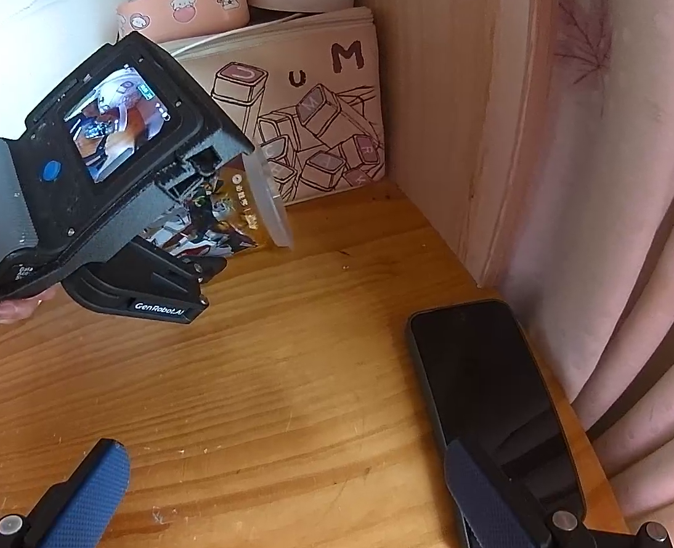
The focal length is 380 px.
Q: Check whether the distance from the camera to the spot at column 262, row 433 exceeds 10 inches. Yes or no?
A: no
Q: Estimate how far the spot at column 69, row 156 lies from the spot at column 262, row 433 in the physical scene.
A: 6.6 inches
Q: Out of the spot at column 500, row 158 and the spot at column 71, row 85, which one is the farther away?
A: the spot at column 500, row 158
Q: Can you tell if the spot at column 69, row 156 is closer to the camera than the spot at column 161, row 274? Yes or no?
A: yes
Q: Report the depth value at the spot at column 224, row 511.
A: 6.2 inches
